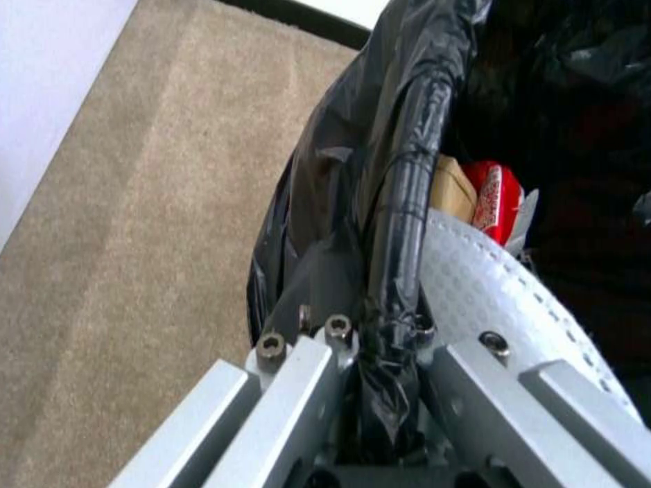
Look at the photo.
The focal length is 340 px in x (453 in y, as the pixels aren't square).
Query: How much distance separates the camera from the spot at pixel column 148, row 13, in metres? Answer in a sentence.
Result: The estimated depth of the spot at pixel column 148, row 13 from the camera is 0.728 m.
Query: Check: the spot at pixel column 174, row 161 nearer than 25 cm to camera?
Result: No
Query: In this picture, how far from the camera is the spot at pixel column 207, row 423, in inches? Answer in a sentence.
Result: The z-distance from the camera to the spot at pixel column 207, row 423 is 2.6 in.
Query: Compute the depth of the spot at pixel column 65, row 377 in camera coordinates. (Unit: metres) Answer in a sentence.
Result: In camera coordinates, the spot at pixel column 65, row 377 has a depth of 0.412 m.
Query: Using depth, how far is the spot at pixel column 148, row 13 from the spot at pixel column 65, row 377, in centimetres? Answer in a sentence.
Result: The distance of the spot at pixel column 148, row 13 from the spot at pixel column 65, row 377 is about 59.3 cm.
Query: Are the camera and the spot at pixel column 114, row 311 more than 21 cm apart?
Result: Yes
